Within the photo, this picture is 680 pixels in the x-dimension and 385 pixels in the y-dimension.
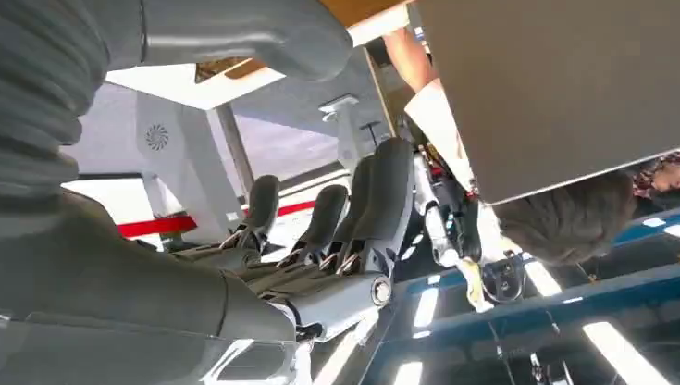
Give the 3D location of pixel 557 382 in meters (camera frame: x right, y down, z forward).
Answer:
(1.071, 0.936, 1.922)

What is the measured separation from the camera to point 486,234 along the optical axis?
1976 millimetres

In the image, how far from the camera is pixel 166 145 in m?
1.463

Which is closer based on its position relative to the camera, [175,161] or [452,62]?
[452,62]

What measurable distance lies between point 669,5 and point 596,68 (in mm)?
65

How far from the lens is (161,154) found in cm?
147.4

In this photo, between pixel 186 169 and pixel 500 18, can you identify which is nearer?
pixel 500 18

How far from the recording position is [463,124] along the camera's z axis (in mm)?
306

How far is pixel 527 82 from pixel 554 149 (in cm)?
5.6

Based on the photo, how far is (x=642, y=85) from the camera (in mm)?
269

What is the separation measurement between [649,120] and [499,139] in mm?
97

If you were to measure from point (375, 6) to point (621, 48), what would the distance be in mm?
215

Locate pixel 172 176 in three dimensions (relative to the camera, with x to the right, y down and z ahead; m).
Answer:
(-0.606, -0.059, 1.466)

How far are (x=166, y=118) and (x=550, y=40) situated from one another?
1405 millimetres

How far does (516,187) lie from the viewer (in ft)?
0.927

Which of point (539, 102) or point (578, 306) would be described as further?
point (578, 306)

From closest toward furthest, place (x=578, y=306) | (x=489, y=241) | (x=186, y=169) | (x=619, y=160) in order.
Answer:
(x=619, y=160)
(x=186, y=169)
(x=489, y=241)
(x=578, y=306)

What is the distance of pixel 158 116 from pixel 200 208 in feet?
1.224

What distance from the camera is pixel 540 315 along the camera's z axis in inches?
149.89

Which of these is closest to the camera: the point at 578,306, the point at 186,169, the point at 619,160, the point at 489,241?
the point at 619,160

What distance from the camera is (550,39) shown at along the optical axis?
29.7 cm

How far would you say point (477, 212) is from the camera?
1997 mm

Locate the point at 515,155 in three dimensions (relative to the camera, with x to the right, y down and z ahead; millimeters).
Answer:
(128, -27, 288)
